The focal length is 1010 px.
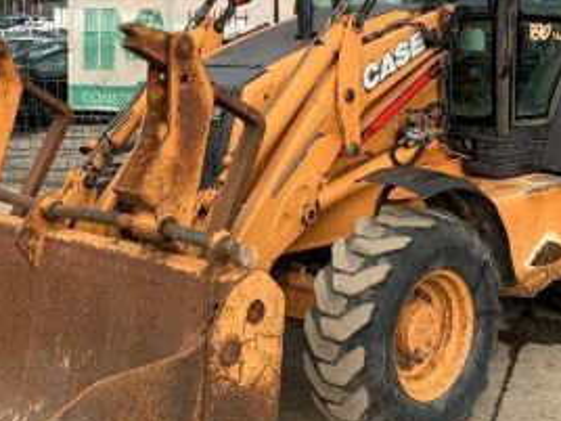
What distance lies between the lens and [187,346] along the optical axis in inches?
119

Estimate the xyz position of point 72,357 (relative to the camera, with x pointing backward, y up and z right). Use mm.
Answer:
(-3595, -512, -732)

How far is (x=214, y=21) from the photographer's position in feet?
17.1

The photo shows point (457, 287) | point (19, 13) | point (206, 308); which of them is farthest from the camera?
point (19, 13)

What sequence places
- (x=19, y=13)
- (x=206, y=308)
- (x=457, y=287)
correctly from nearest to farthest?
(x=206, y=308)
(x=457, y=287)
(x=19, y=13)

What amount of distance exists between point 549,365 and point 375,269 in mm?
1798

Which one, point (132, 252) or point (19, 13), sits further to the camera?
point (19, 13)

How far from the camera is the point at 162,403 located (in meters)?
2.89

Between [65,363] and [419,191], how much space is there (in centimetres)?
147

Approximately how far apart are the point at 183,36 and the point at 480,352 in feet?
6.07

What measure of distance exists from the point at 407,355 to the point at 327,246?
0.60 metres

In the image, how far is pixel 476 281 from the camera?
4.03 meters

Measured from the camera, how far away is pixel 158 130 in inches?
127

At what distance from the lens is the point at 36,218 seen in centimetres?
369

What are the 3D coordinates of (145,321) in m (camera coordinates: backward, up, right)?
(-3.34, -0.36, -0.44)

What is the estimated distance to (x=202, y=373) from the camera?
117 inches

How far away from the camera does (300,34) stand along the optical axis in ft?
15.1

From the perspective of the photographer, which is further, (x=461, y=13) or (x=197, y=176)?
(x=461, y=13)

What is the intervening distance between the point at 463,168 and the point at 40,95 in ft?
6.48

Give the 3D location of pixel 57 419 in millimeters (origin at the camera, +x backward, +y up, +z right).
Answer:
(-2675, -542, -580)

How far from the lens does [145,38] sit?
9.99 feet

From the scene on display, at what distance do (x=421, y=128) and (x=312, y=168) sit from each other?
84 centimetres
